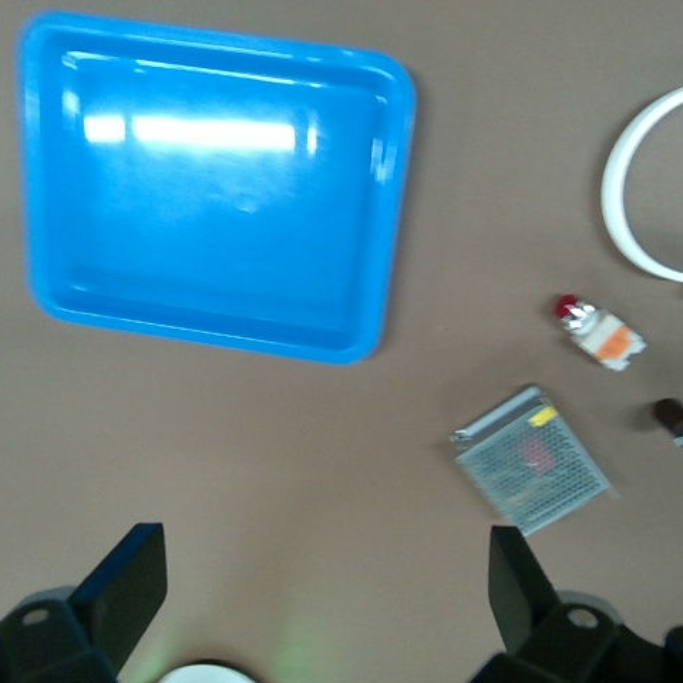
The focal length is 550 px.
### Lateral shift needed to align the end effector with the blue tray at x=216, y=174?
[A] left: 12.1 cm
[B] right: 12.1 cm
[A]

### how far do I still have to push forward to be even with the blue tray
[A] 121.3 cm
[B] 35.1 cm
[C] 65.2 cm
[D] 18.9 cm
[B]

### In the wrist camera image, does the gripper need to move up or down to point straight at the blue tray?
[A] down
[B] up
[B]

